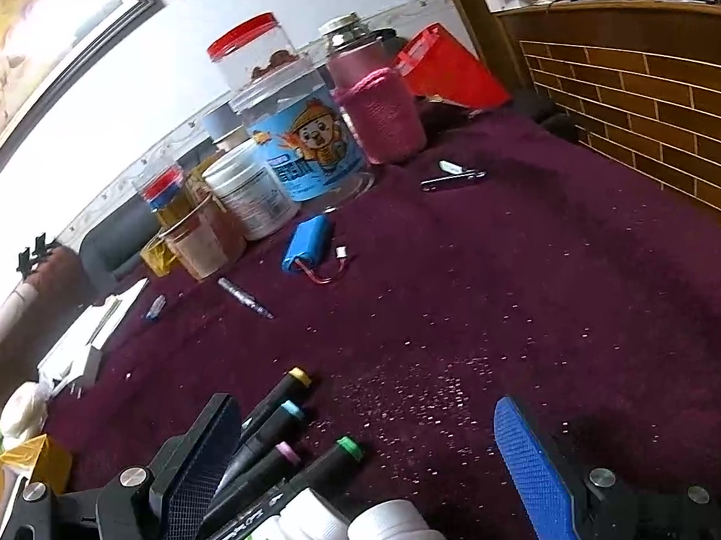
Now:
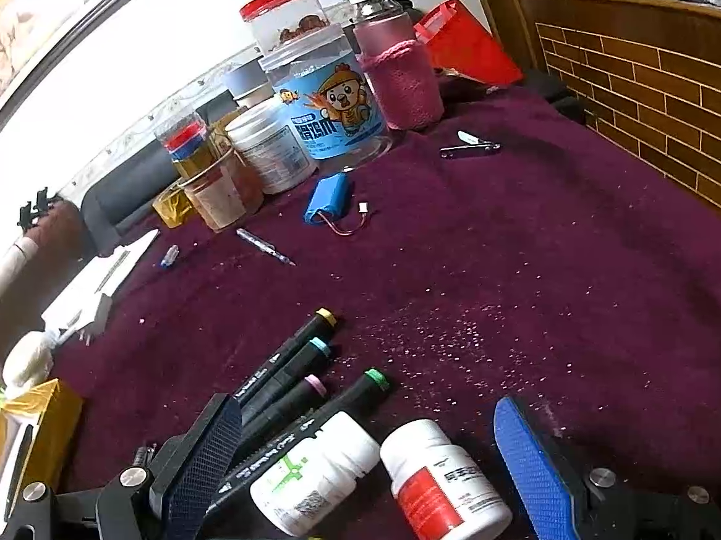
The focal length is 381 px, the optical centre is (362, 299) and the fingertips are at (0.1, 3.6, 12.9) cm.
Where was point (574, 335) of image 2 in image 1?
[568, 386]
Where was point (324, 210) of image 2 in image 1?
[302, 257]
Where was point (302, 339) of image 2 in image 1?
[274, 402]
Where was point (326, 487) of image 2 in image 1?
out of view
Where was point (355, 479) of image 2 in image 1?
out of view
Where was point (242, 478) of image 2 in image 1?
out of view
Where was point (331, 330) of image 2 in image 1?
[305, 392]
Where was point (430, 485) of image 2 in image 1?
out of view
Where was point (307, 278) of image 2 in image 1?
[283, 331]
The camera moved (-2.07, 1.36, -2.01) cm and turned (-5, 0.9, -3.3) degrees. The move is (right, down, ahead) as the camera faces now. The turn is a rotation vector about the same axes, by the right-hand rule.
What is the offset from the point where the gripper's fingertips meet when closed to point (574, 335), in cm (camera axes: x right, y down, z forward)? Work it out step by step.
Same point in image 1: (568, 386)
Lens distortion: too large to triangulate
Depth by eye ≈ 18.0 cm
Right of the camera ≈ 11.3 cm
Down from the camera ≈ 1.9 cm
From the fingertips = (right, down, depth) - fingertips = (11.3, 1.9, 18.0) - (0.1, 3.6, 12.9) = (11.2, -1.7, 5.1) cm
Between the fingers? no
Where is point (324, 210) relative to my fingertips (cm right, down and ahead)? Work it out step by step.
Same point in image 1: (302, 257)
Lens distortion: small
Corrected for the turn = (302, 257) rotated by (5, -0.9, 3.3) degrees = (298, 219)
Disparity in x = 298 - 324 = -26 px
Pixels from centre = 298 - 362 = -64 px
Depth = (focal length * move right - pixels from centre * move ahead) / disparity = (381 * (-2.07) - (-64) * (-2.01)) / (-26) = (-788.67 - 128.64) / (-26) = -917.31 / (-26) = 35.3 cm
Right of the camera ≈ -3.6 cm
Down from the camera ≈ -8.4 cm
From the fingertips = (right, down, depth) - fingertips = (-3.6, -8.4, 35.3) - (0.1, 3.6, 12.9) = (-3.7, -12.0, 22.4) cm
Between the fingers? no
